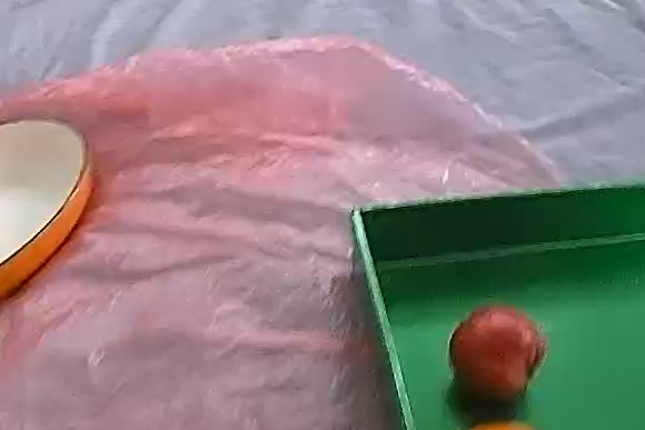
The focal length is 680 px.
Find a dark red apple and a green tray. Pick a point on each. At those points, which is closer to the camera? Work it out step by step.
Dark red apple: at (496, 345), depth: about 23.8 cm
Green tray: at (614, 270), depth: about 29.8 cm
Depths: 23.8 < 29.8
Closer to the camera: dark red apple
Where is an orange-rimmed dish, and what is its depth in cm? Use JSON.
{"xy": [21, 175], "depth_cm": 35.5}
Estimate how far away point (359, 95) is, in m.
0.360
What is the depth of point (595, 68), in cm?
42.8
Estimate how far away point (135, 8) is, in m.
0.516
